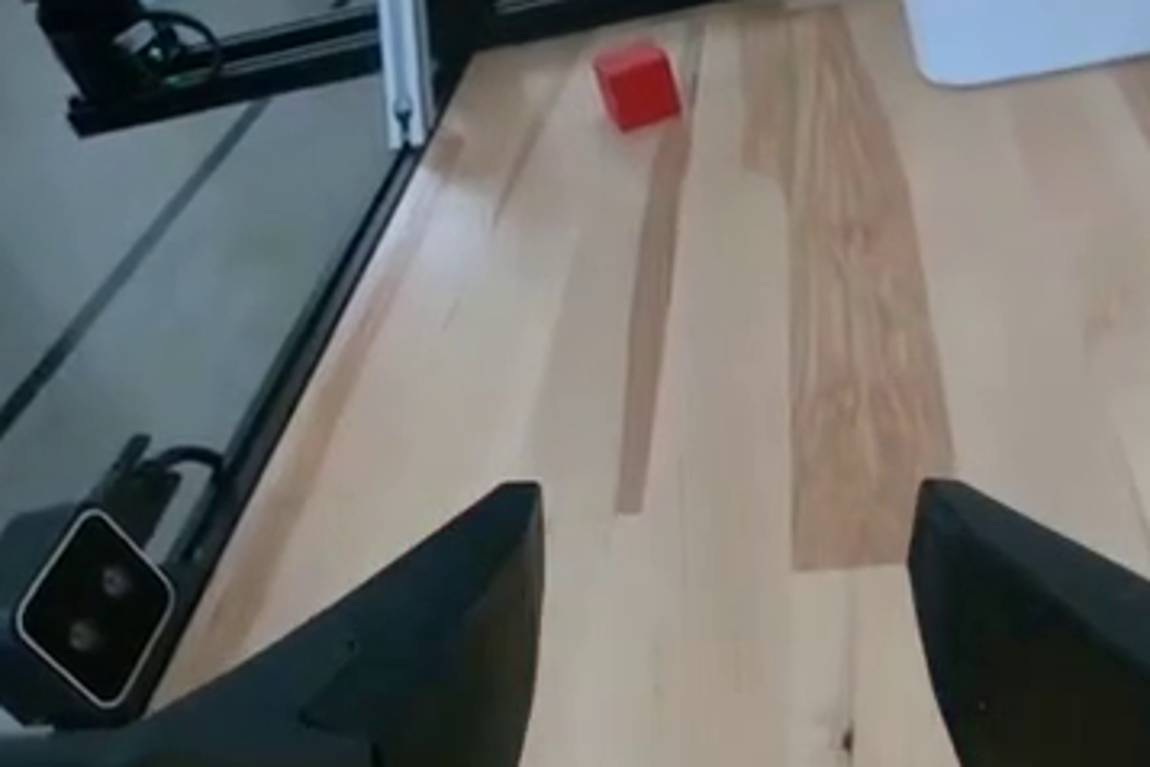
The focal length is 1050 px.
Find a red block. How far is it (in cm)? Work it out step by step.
Position in the image: (636, 75)
Edge pixels: (627, 47), (649, 125)
Size in the image = sqrt((649 - 627)^2 + (125 - 47)^2) = 81 px
True size ≈ 3.8 cm
Depth = focal length * true size / size in the image = 1050 * 3.8 / 81 = 49.3 cm
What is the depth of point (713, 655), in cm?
26.6
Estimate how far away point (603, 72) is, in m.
0.493
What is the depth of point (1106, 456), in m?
0.283
